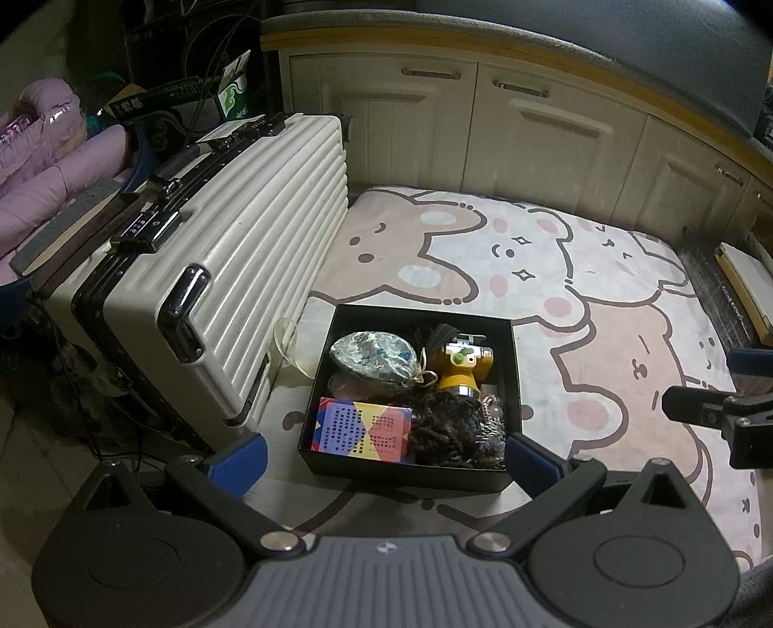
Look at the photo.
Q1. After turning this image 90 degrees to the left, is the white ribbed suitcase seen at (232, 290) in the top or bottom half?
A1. Bottom

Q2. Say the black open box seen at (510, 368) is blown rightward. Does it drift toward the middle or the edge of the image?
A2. The edge

